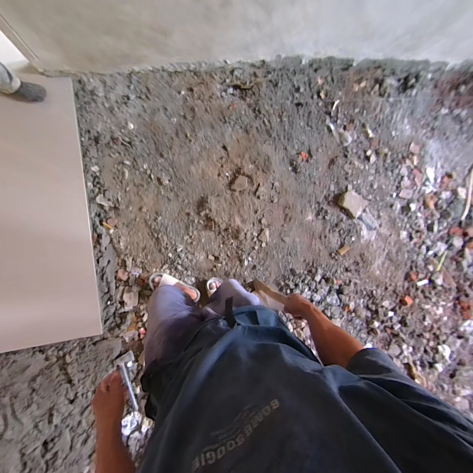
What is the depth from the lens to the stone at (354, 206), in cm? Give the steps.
Opposite edges: (341, 194), (362, 212)
Real size across the line of sight ≈ 16.7 cm
Size in pixels = sqrt((362 - 341)^2 + (212 - 194)^2) = 28 px
Focal length ≈ 230 px
Distance = focal length * real size / size in pixels = 230 * 16.7 / 28 = 137.2 cm
